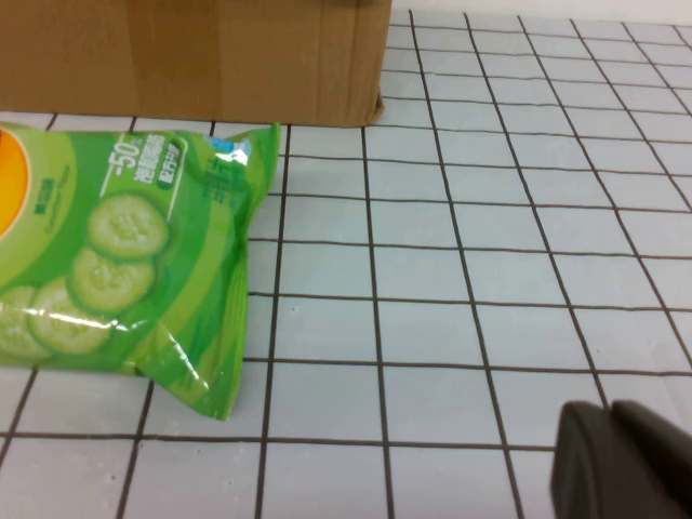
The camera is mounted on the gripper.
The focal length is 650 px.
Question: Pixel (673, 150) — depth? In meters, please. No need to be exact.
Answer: 0.44 m.

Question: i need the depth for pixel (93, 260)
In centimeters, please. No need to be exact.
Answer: 25 cm.

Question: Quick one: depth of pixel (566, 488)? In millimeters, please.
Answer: 111 mm.

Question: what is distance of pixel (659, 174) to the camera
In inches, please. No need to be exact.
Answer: 16 in.

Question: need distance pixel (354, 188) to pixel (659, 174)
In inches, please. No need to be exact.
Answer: 8 in.

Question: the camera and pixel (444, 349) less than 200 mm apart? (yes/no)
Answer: No.

